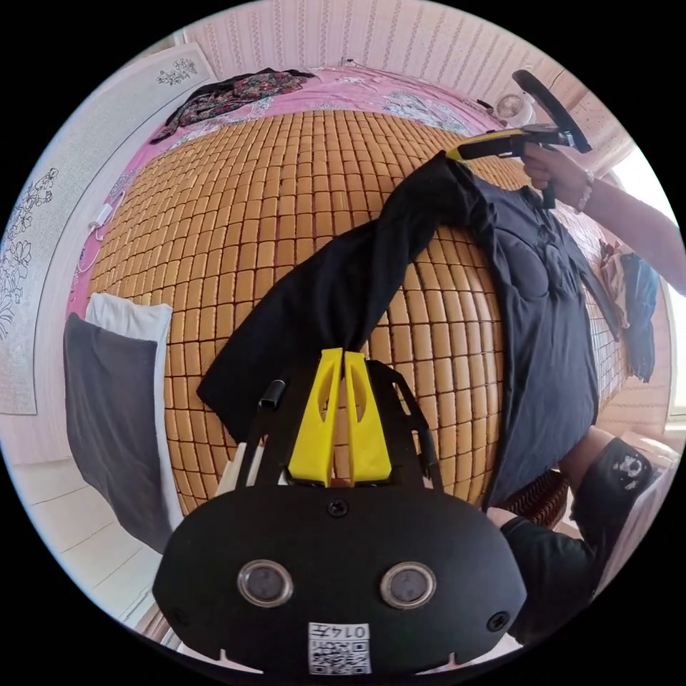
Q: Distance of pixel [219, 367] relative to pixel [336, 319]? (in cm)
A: About 13.1 cm, straight-line.
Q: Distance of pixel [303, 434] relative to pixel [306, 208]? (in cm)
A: About 25.7 cm, straight-line.
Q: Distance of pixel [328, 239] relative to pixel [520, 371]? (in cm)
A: About 30.3 cm, straight-line.
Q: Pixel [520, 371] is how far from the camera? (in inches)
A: I'd estimate 8.4 in.
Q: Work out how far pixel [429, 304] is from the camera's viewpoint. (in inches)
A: The camera is 8.4 in from pixel [429, 304].
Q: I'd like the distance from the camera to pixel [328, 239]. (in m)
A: Close to 0.212 m.
